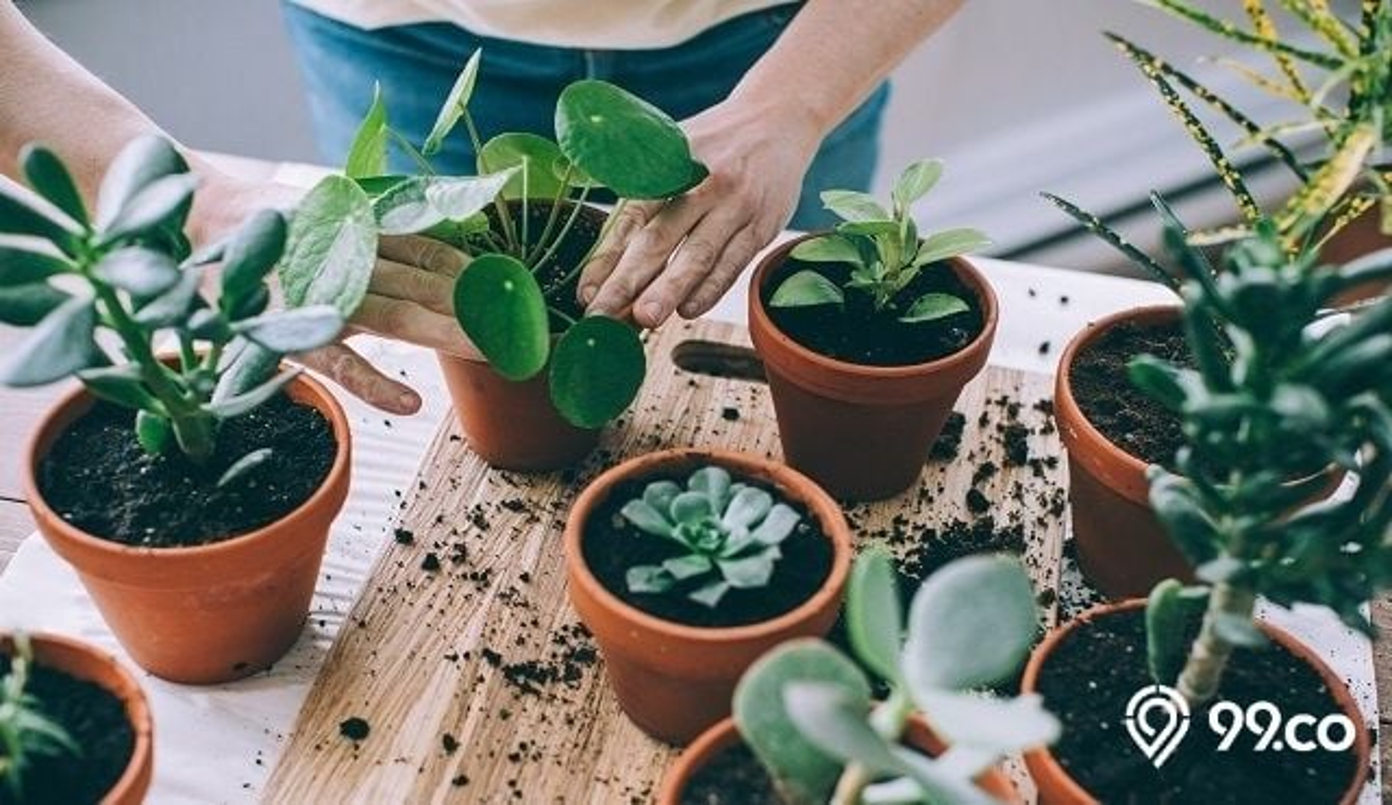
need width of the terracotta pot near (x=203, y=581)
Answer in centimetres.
12.8 centimetres
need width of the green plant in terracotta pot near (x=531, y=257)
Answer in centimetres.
18.8 centimetres
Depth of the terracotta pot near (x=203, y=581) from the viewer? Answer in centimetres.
91.6 centimetres
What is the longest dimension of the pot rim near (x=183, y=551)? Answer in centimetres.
14.2 centimetres
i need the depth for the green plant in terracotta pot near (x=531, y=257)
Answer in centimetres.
105.8 centimetres
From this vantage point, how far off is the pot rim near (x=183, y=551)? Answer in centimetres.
90.6 centimetres
